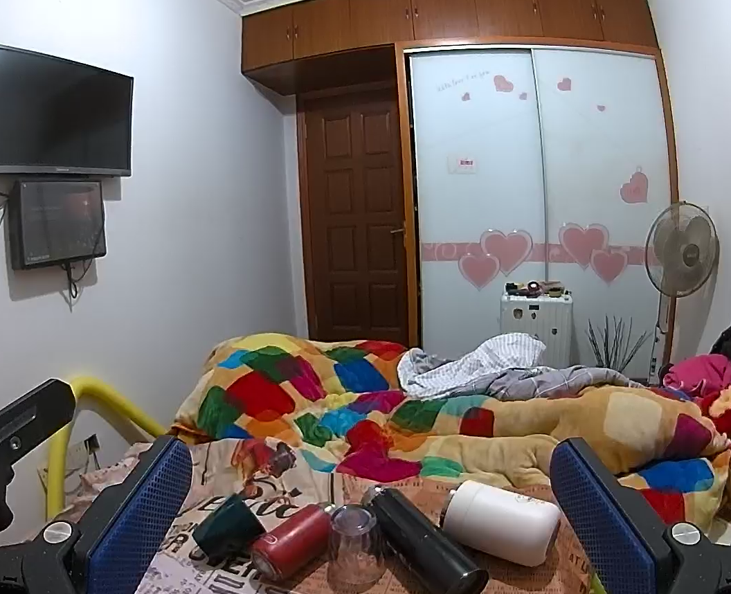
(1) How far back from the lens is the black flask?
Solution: Roughly 0.418 metres from the viewpoint.
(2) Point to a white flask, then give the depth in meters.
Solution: (x=502, y=523), 0.427 metres
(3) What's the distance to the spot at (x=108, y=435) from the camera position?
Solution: I'd estimate 1.436 metres.
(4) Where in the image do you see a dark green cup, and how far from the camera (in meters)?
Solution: (x=228, y=519), 0.481 metres
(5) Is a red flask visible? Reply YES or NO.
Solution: YES
